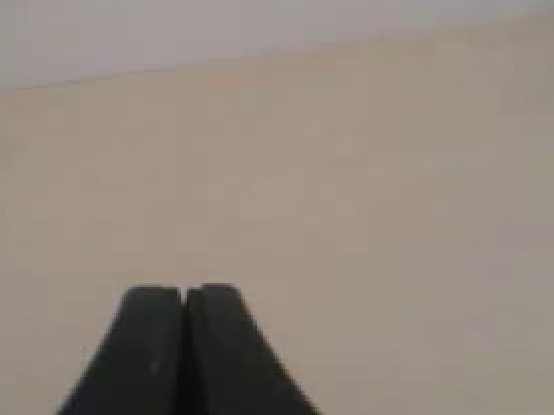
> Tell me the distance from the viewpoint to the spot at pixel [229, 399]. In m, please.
0.092 metres
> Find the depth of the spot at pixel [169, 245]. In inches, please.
19.5 inches
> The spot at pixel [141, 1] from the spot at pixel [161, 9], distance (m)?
0.015 metres
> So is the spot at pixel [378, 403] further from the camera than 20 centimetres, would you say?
Yes
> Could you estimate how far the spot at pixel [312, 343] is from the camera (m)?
0.429 metres
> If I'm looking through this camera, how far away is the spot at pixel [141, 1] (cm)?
63.9 centimetres
